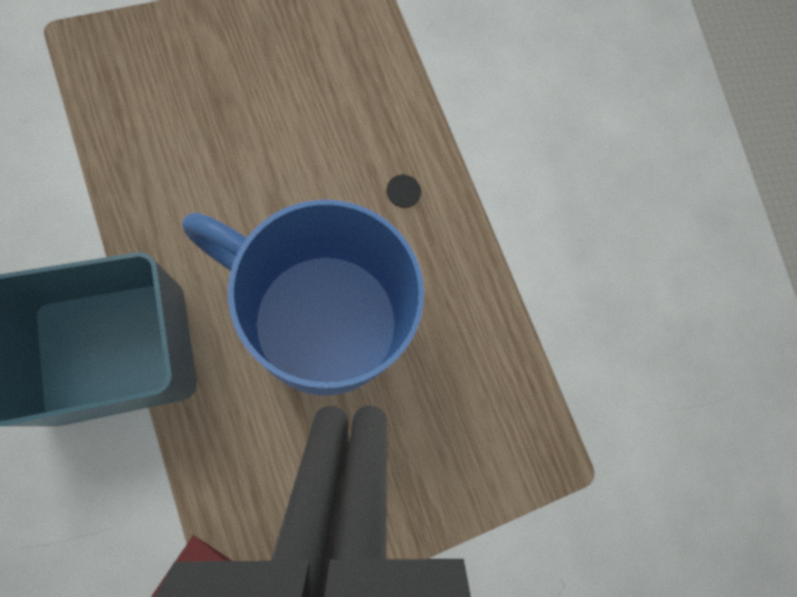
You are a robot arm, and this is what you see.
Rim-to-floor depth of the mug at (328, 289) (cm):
7.7
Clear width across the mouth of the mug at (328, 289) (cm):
8.0
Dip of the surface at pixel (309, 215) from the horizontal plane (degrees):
90
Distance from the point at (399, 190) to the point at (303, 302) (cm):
9.4
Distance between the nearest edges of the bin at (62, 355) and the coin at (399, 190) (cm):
13.4
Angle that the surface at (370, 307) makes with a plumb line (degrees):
90
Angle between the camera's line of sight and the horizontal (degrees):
74
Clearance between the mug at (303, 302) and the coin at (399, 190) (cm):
4.6
